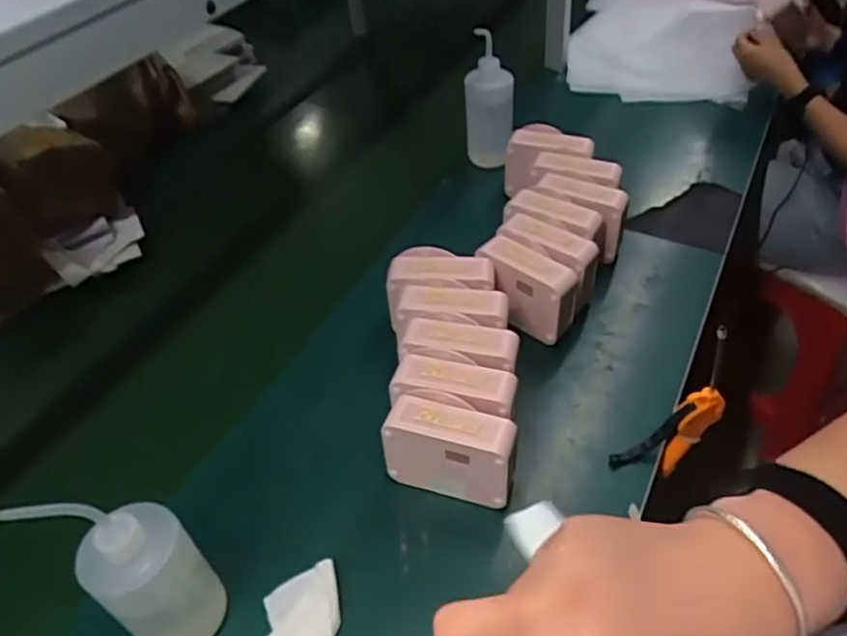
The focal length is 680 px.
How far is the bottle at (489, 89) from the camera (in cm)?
106.2
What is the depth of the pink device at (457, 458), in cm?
68.1
